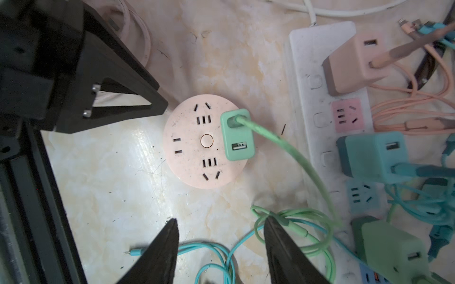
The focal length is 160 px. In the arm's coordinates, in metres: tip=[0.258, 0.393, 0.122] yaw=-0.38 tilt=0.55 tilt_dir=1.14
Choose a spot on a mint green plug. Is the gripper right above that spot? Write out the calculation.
Mint green plug: at (392, 248)
Going straight down, the gripper lands at: (220, 186)
Offset right in the picture ≈ 0.147 m
Offset up in the picture ≈ -0.035 m
Picture right, in the arm's axes = (cos(yaw), sin(yaw)) = (cos(-0.38), sin(-0.38)) = (0.929, -0.371)
Picture up, in the arm's axes = (-sin(yaw), cos(yaw)) = (0.371, 0.929)
Move = offset right × picture right + offset up × picture up = 0.147 × (0.929, -0.371) + (-0.035) × (0.371, 0.929) = (0.124, -0.087) m
Target = tip + move = (0.258, 0.393) + (0.124, -0.087) = (0.382, 0.306) m
Length of the move = √(0.124² + (-0.087)²) = 0.151 m
Lined up (within 0.02 m)? 0.151 ≥ 0.02, so no
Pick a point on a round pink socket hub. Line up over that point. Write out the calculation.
Round pink socket hub: at (194, 147)
Going straight down, the gripper lands at: (220, 186)
Offset right in the picture ≈ -0.030 m
Offset up in the picture ≈ 0.046 m
Picture right, in the arm's axes = (cos(yaw), sin(yaw)) = (cos(-0.38), sin(-0.38)) = (0.929, -0.371)
Picture up, in the arm's axes = (-sin(yaw), cos(yaw)) = (0.371, 0.929)
Move = offset right × picture right + offset up × picture up = -0.030 × (0.929, -0.371) + 0.046 × (0.371, 0.929) = (-0.011, 0.054) m
Target = tip + move = (0.258, 0.393) + (-0.011, 0.054) = (0.247, 0.447) m
Length of the move = √((-0.011)² + 0.054²) = 0.055 m
Lined up already (within 0.02 m)? 0.055 ≥ 0.02, so no
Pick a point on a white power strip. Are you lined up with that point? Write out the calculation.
White power strip: at (309, 80)
Going straight down, the gripper lands at: (220, 186)
Offset right in the picture ≈ 0.101 m
Offset up in the picture ≈ 0.118 m
Picture right, in the arm's axes = (cos(yaw), sin(yaw)) = (cos(-0.38), sin(-0.38)) = (0.929, -0.371)
Picture up, in the arm's axes = (-sin(yaw), cos(yaw)) = (0.371, 0.929)
Move = offset right × picture right + offset up × picture up = 0.101 × (0.929, -0.371) + 0.118 × (0.371, 0.929) = (0.138, 0.072) m
Target = tip + move = (0.258, 0.393) + (0.138, 0.072) = (0.396, 0.465) m
Length of the move = √(0.138² + 0.072²) = 0.156 m
Lined up (within 0.02 m)? 0.156 ≥ 0.02, so no
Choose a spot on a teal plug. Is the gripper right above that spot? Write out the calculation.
Teal plug: at (372, 155)
Going straight down, the gripper lands at: (220, 186)
Offset right in the picture ≈ 0.133 m
Offset up in the picture ≈ 0.040 m
Picture right, in the arm's axes = (cos(yaw), sin(yaw)) = (cos(-0.38), sin(-0.38)) = (0.929, -0.371)
Picture up, in the arm's axes = (-sin(yaw), cos(yaw)) = (0.371, 0.929)
Move = offset right × picture right + offset up × picture up = 0.133 × (0.929, -0.371) + 0.040 × (0.371, 0.929) = (0.138, -0.012) m
Target = tip + move = (0.258, 0.393) + (0.138, -0.012) = (0.396, 0.381) m
Length of the move = √(0.138² + (-0.012)²) = 0.139 m
Lined up (within 0.02 m)? 0.139 ≥ 0.02, so no
